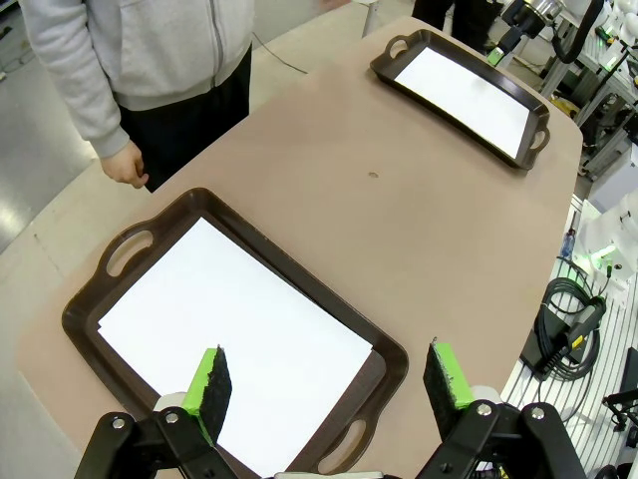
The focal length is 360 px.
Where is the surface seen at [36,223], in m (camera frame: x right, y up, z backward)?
(-1.343, 0.151, -1.290)

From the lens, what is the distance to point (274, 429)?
0.398 meters

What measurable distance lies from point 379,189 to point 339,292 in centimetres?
19.0

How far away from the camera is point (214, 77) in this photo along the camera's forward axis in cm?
58.7

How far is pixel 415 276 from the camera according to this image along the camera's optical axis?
512 millimetres

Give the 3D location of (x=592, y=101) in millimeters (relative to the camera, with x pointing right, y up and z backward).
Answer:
(1612, 926, -1589)

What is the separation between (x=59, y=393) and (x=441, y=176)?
693 millimetres

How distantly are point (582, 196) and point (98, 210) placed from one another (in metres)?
2.680

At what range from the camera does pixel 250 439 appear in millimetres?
388

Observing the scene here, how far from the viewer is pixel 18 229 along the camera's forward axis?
1.250 metres

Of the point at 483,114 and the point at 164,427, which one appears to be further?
the point at 483,114

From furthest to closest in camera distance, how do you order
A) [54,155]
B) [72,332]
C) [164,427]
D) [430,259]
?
[54,155] > [430,259] > [72,332] > [164,427]

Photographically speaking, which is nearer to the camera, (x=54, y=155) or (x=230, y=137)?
(x=230, y=137)

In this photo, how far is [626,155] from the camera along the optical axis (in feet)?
4.990

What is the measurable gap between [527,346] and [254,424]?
0.552m

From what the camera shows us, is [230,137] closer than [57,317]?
No

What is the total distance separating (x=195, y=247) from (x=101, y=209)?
1220 mm

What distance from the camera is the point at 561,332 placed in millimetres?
642

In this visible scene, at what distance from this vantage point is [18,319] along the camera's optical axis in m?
1.104

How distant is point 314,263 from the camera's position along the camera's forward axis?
0.499 metres

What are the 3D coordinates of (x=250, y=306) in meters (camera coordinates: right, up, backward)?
(-0.096, -0.067, -0.457)

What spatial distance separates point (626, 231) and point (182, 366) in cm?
94.3

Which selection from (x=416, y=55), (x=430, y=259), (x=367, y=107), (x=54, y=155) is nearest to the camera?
(x=430, y=259)
